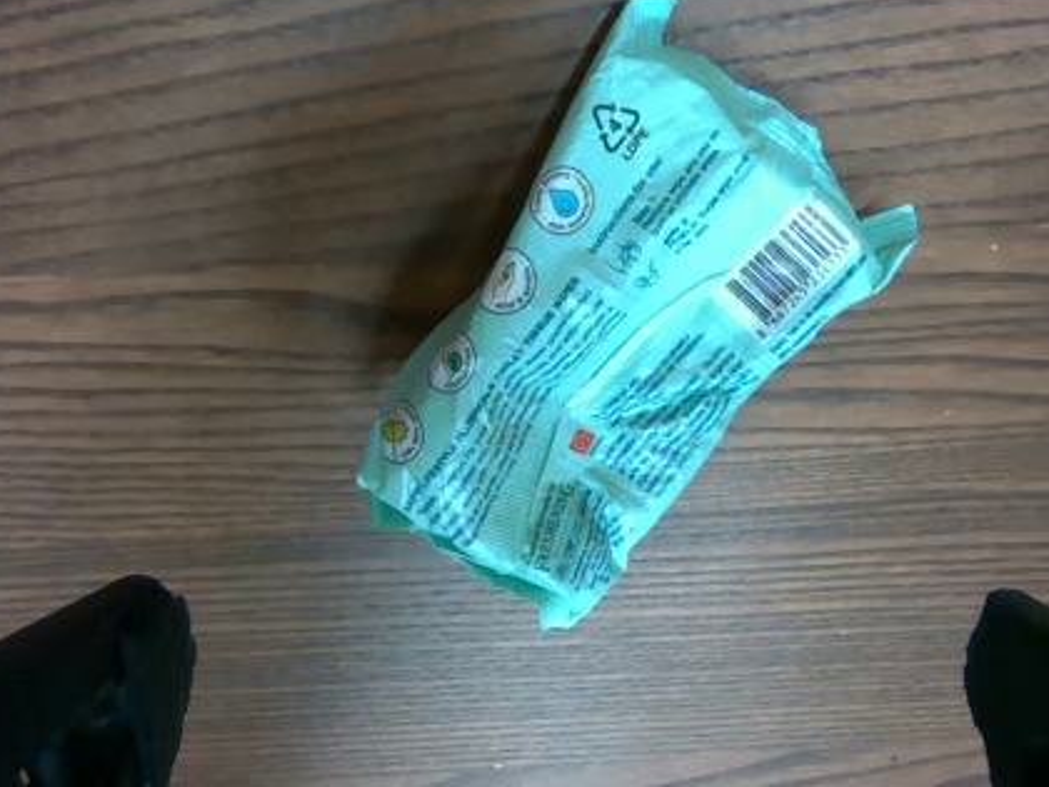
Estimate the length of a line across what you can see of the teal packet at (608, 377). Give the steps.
True span ≈ 11.8 cm
Opposite edges: (482, 576), (780, 108)
Span in pixels = √((780 − 482)² + (576 − 108)²) = 555 px
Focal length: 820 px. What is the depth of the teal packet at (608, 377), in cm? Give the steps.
Depth = focal length × true span / span in pixels = 820 × 11.8 / 555 = 17.4 cm
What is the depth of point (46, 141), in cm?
17.4
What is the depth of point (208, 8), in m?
0.17
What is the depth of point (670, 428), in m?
0.18
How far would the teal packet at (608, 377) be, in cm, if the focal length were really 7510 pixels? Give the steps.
Depth = focal length × true span / span in pixels = 7510 × 11.8 / 555 = 159.7 cm
